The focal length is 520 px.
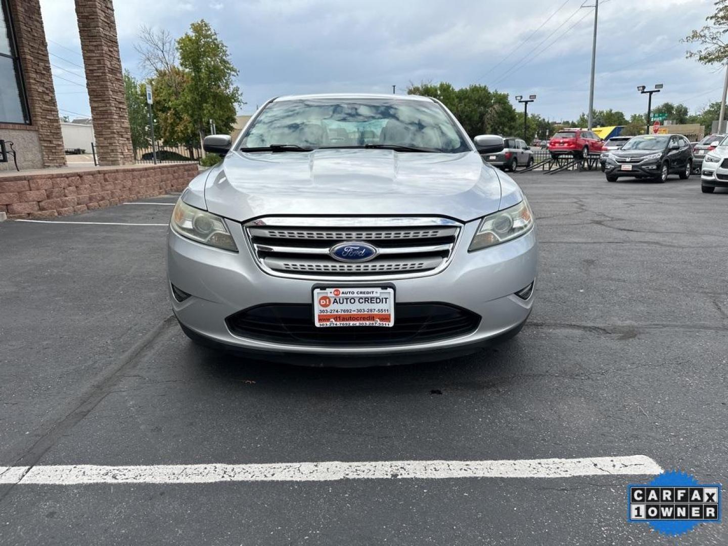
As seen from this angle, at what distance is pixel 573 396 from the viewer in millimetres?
2697

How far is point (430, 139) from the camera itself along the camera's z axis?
3.86m

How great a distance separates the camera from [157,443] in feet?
7.57

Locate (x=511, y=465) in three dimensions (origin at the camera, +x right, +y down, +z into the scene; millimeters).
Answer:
(605, 792, 2131)

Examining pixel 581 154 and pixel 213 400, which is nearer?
pixel 213 400

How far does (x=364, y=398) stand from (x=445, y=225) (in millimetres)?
979

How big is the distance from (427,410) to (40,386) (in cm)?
212

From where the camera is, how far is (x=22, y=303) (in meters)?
4.32

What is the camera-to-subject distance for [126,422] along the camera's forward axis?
248 cm

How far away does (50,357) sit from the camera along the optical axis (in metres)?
3.26

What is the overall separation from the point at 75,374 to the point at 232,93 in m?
31.5

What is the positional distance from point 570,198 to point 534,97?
98.6 feet

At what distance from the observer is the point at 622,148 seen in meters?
18.3

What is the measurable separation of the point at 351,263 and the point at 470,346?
0.74 meters

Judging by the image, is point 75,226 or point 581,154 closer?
point 75,226

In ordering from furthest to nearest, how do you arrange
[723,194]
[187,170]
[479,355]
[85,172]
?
[187,170] → [723,194] → [85,172] → [479,355]

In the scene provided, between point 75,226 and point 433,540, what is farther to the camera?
point 75,226

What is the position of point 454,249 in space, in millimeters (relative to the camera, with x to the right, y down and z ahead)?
(440, -114, 2516)

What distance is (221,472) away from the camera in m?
2.10

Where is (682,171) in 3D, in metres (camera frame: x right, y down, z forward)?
(11.06, -3.52, 18.05)

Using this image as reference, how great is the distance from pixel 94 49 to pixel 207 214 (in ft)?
42.2

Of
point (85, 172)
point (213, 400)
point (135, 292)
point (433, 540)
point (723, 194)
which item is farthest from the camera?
point (723, 194)

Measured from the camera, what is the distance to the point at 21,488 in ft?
6.61
